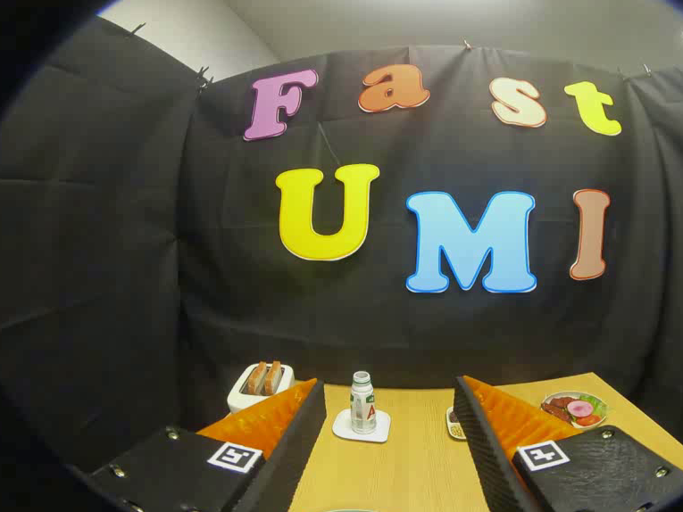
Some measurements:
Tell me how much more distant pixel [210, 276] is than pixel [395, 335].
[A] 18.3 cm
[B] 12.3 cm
B

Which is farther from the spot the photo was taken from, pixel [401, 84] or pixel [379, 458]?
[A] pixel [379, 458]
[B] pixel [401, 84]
B

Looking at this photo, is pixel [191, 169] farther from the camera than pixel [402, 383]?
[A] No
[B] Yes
B

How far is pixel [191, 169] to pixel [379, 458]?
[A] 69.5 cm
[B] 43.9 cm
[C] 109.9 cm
C

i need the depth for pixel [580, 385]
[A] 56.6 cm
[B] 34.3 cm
A

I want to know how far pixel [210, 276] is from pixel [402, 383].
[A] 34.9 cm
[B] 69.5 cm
B

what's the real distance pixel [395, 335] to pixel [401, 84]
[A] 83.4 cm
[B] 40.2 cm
A

